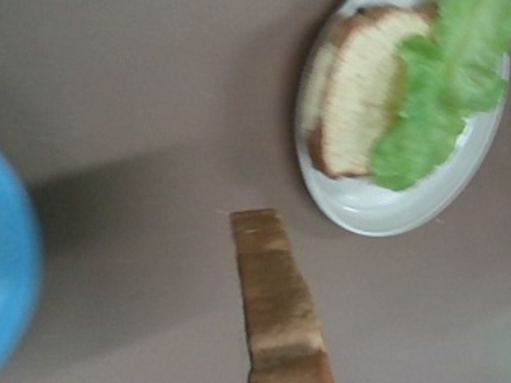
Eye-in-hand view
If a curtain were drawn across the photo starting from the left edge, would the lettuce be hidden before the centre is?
no
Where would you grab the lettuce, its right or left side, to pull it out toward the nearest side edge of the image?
right
